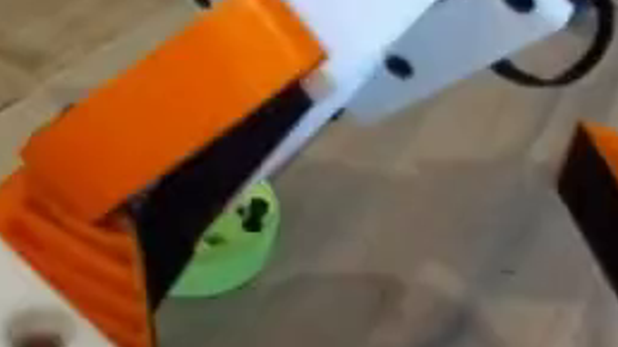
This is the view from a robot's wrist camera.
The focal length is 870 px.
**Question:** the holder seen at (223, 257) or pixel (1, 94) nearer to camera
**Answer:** The holder seen at (223, 257)

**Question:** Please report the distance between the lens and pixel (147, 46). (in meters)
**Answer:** 0.501 m

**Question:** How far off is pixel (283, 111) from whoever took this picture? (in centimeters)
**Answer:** 19.6 cm

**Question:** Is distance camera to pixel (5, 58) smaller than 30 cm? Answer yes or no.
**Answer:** No

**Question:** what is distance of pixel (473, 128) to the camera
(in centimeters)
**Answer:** 50.3 cm

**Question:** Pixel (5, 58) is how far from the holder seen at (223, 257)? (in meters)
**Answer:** 0.195 m

